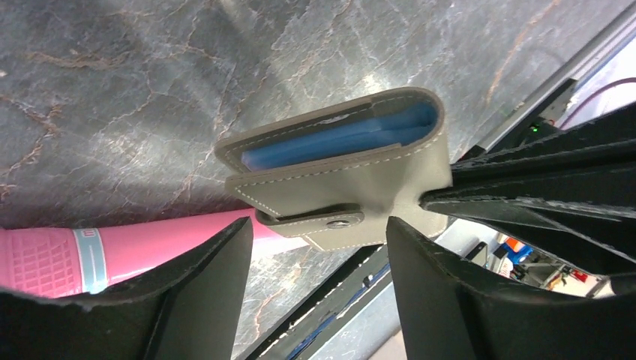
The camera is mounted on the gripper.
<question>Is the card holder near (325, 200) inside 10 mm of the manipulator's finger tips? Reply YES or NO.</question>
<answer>NO</answer>
